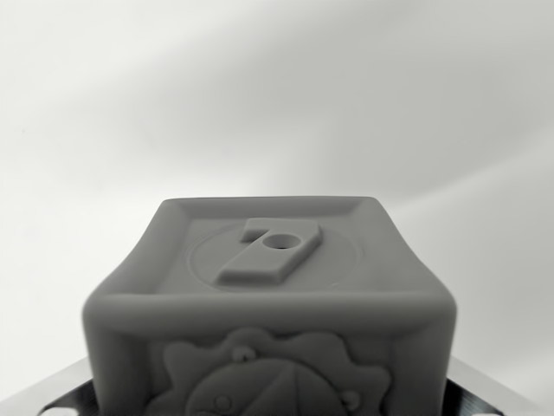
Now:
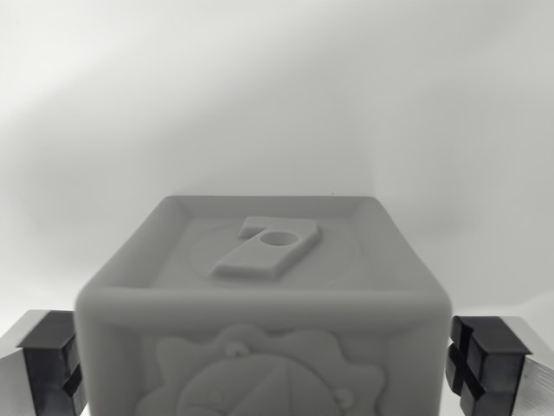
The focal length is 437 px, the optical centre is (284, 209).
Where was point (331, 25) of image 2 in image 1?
[323, 36]
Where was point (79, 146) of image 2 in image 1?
[179, 99]
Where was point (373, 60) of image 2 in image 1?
[345, 56]
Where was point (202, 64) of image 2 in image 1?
[251, 55]
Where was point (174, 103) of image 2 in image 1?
[234, 76]
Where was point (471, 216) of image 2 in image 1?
[400, 148]
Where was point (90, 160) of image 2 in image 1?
[184, 108]
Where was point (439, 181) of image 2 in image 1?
[381, 127]
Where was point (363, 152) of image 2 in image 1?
[339, 108]
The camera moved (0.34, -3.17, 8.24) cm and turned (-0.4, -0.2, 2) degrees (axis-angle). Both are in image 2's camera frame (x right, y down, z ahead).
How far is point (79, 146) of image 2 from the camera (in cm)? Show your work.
Same point in image 1: (179, 99)
Lens distortion: small
Corrected for the turn = (179, 99) rotated by (0.4, 0.2, -2) degrees = (177, 100)
Shift in x = 177 - 79 = 98 px
Pixels from centre = 177 - 284 = -107 px
Depth = (focal length · move right - pixels from centre · move ahead) / shift = (437 · 0.34 - (-107) · 8.24) / 98 = (148.58 - (-881.68)) / 98 = 1030.26 / 98 = 10.5 cm
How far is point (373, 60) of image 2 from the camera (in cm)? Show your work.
Same point in image 1: (345, 56)
Lens distortion: small
Corrected for the turn = (345, 56) rotated by (0.4, 0.2, -2) degrees = (341, 50)
Shift in x = 341 - 373 = -32 px
Pixels from centre = 341 - 284 = 57 px
Depth = (focal length · move right - pixels from centre · move ahead) / shift = (437 · 0.34 - 57 · 8.24) / (-32) = (148.58 - 469.68) / (-32) = -321.1 / (-32) = 10.0 cm
